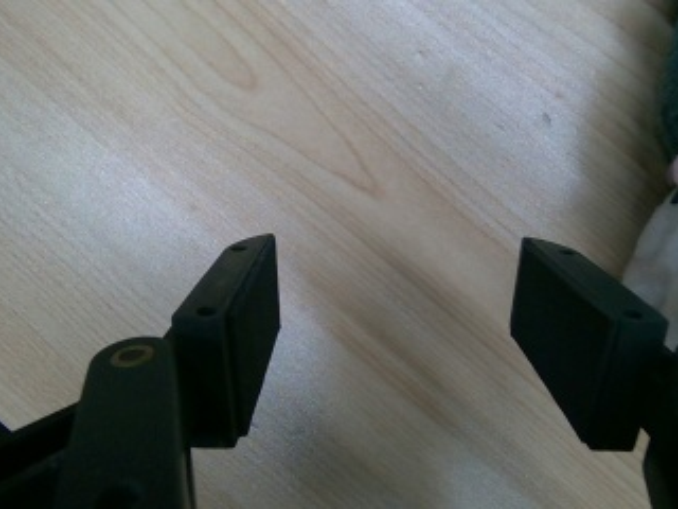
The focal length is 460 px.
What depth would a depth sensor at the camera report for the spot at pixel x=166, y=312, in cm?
approximately 14 centimetres
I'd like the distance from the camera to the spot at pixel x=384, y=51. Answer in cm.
approximately 13 centimetres
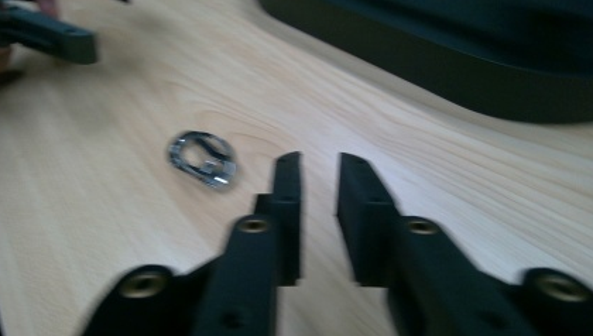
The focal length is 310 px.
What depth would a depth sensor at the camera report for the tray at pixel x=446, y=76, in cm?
approximately 15 centimetres
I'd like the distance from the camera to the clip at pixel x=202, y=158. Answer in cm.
approximately 17 centimetres
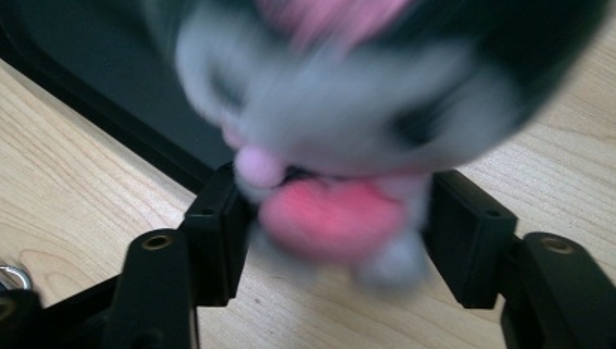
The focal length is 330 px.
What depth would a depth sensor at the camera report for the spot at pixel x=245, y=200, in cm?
approximately 9 centimetres
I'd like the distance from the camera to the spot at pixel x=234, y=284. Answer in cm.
approximately 8 centimetres
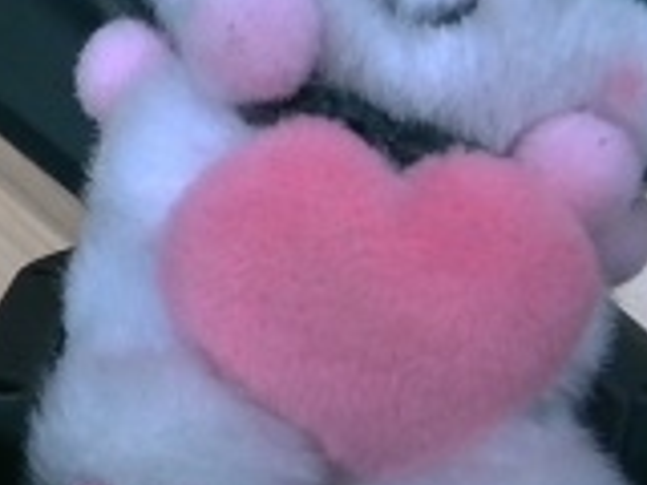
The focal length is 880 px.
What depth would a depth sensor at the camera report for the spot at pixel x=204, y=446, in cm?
approximately 7 centimetres
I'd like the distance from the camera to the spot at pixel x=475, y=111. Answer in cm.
approximately 7 centimetres
